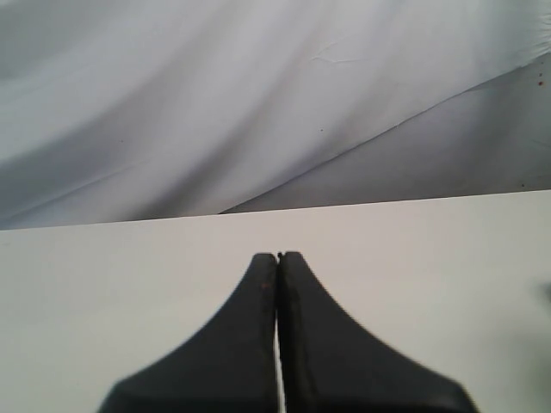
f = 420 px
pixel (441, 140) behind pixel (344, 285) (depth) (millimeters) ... 484
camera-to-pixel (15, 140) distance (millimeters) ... 819
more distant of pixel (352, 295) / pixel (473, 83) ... pixel (473, 83)
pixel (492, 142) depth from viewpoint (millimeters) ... 1005
